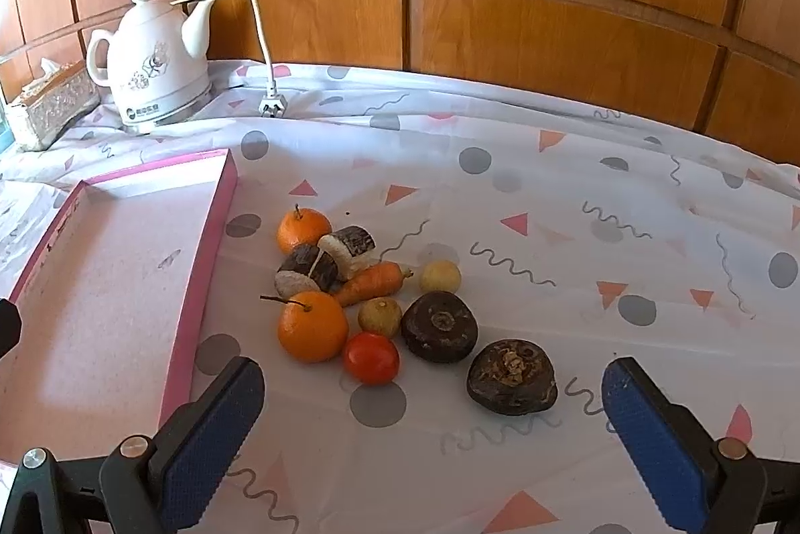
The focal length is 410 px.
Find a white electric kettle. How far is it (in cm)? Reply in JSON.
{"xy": [156, 58], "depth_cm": 40.3}
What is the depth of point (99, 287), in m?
0.245
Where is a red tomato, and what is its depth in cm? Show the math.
Pixel: (372, 357)
Opposite edges: (343, 358), (399, 358)
Size in pixels = 399 − 343 = 56 px
True size ≈ 3.1 cm
Distance = focal length × true size / size in pixels = 410 × 3.1 / 56 = 22.7 cm
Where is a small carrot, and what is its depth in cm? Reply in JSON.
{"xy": [382, 278], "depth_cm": 26.1}
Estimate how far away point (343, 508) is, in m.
0.163
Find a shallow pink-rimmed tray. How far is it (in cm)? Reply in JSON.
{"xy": [111, 290], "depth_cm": 24.5}
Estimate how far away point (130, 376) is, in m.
0.196
